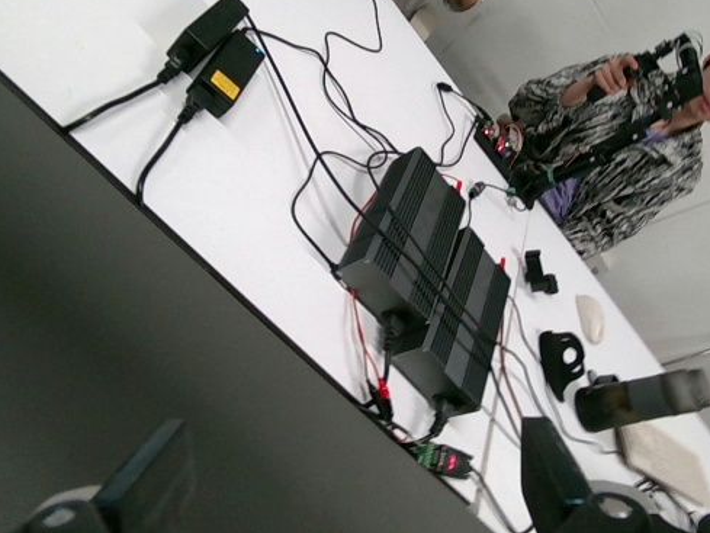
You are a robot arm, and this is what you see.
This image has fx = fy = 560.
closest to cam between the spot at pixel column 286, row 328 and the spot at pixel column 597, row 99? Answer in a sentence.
Between the spot at pixel column 597, row 99 and the spot at pixel column 286, row 328, the nearer to the camera turns out to be the spot at pixel column 286, row 328.

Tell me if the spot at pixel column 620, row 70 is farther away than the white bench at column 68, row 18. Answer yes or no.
yes

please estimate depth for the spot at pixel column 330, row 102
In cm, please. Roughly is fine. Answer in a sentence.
In camera coordinates, the spot at pixel column 330, row 102 has a depth of 77 cm.

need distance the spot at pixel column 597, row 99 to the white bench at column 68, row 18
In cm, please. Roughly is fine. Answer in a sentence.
distance from the spot at pixel column 597, row 99 to the white bench at column 68, row 18 is roughly 105 cm

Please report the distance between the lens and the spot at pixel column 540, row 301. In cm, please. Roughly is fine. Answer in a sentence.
Looking through the camera, the spot at pixel column 540, row 301 is about 102 cm away.

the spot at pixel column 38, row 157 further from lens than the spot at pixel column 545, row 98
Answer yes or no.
no

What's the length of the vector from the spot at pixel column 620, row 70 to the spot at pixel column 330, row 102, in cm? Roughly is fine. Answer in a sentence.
The distance from the spot at pixel column 620, row 70 to the spot at pixel column 330, row 102 is 73 cm.

